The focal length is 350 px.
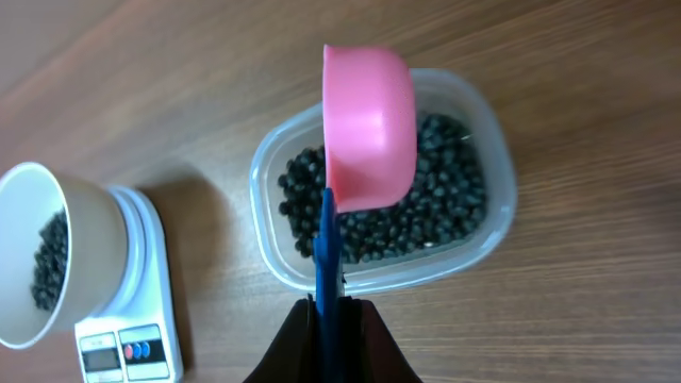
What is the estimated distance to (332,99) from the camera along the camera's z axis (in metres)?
0.126

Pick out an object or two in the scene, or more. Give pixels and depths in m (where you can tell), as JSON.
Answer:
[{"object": "pink plastic scoop", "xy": [369, 122], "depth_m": 0.124}, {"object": "clear rectangular plastic tub", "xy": [495, 192]}]

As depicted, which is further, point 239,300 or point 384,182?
point 239,300

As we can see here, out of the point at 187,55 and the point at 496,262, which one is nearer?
the point at 496,262

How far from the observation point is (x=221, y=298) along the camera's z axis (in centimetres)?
33.8

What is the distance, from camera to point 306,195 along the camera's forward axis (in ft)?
0.829

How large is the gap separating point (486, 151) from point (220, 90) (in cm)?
28.5

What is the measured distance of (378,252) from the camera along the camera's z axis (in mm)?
240

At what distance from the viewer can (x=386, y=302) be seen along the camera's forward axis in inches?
10.51

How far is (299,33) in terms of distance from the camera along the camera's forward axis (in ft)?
1.071

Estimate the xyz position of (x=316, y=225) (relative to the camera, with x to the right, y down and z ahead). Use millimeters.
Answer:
(-15, 24, 248)

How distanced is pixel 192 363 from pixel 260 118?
0.842 ft

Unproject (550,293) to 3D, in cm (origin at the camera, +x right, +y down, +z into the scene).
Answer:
(13.8, 6.6, 22.1)

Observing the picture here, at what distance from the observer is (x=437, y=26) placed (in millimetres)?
269

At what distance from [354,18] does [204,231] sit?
0.252 meters

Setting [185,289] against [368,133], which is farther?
[185,289]

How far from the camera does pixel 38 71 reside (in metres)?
0.539

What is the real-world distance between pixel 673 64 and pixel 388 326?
0.814ft
